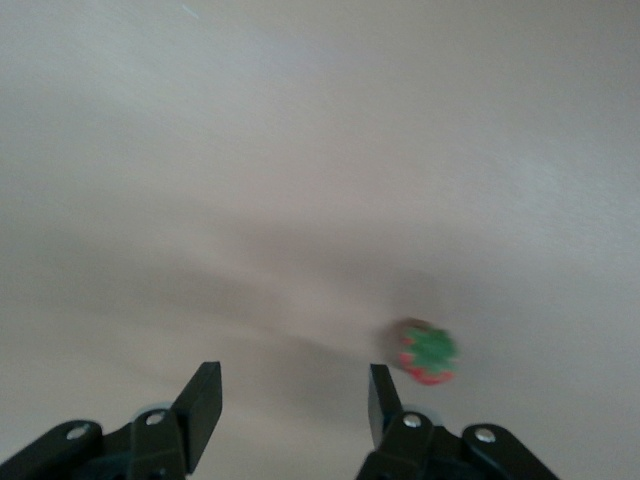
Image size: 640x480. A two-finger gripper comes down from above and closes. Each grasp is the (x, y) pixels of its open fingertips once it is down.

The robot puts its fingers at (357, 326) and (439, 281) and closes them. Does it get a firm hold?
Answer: No

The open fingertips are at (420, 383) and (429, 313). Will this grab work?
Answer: Yes

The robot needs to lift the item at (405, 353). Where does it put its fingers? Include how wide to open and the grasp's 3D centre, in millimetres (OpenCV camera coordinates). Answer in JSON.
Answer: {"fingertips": [[384, 369], [463, 325]], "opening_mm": 53, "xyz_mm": [59, 62, 224]}

